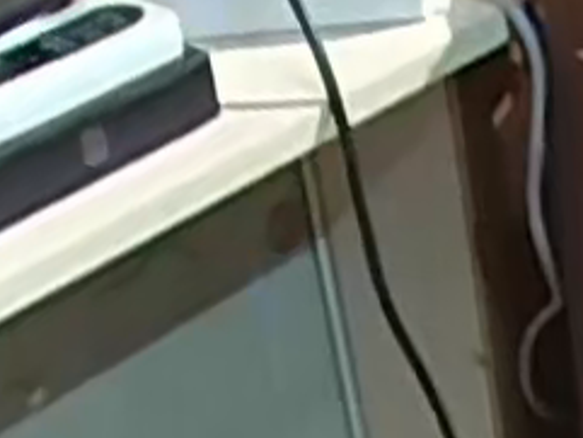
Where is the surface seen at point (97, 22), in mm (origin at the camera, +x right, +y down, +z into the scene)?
(-88, -90, 775)

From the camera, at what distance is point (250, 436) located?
129.3 cm

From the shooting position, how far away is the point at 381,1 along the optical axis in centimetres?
83.4

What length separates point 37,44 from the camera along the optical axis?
76.3 centimetres

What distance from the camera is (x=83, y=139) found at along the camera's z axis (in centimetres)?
73.8

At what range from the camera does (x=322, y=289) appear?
113.7cm

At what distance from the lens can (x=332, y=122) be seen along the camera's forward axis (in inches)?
30.91

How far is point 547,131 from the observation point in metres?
0.89

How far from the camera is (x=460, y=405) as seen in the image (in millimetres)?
1026

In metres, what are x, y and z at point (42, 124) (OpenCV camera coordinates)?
(-0.106, -0.040, 0.723)

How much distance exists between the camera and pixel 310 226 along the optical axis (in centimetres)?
108.8

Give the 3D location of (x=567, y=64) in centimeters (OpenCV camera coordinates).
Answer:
(14.2, -8.0, 84.4)
